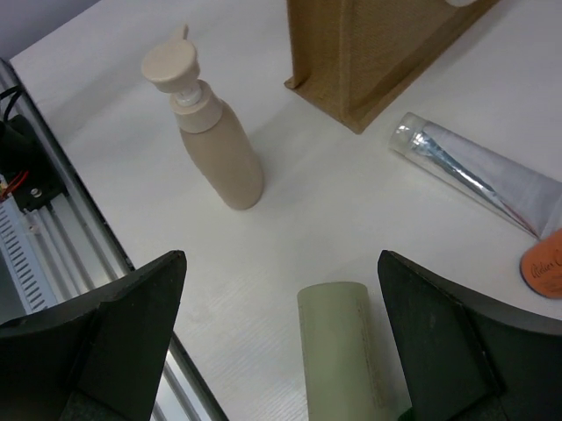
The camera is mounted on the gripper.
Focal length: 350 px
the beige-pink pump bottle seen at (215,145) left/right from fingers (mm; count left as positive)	65
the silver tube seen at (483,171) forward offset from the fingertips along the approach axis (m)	0.199
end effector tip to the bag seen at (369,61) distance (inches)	13.0
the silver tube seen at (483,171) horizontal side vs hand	right
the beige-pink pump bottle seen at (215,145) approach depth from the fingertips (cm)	18.7
